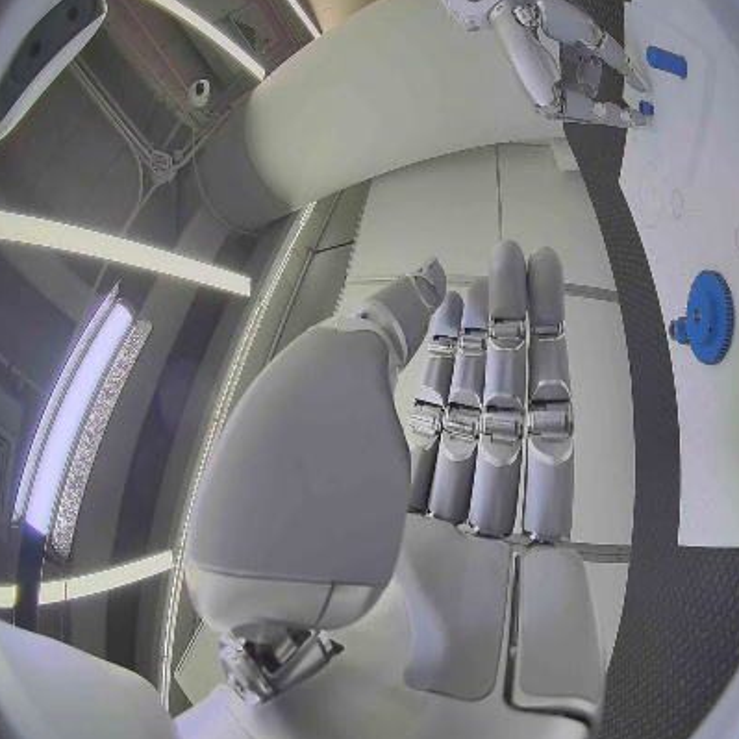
Tell me how far into the scene the spot at (x=210, y=341) sits, measured from the camera. Round it.
It's 153 cm away.
is the spot at (x=175, y=504) behind the spot at (x=265, y=119) depth-wise
Yep.
Depth estimate for the spot at (x=310, y=132), please. Round it.
About 93 cm.
What's nearer the camera in this picture, the spot at (x=395, y=121) or the spot at (x=517, y=217)?
The closer one is the spot at (x=395, y=121).
how far the spot at (x=395, y=121) from the spot at (x=210, y=341)
Round it.
It comes to 155 cm.
How far from the camera would you say the spot at (x=428, y=215) is? Round it.
It's about 120 cm away.
What's the as-the-crow-flies distance from the spot at (x=517, y=217) to the spot at (x=265, y=119)? Round it.
I'd say 129 cm.
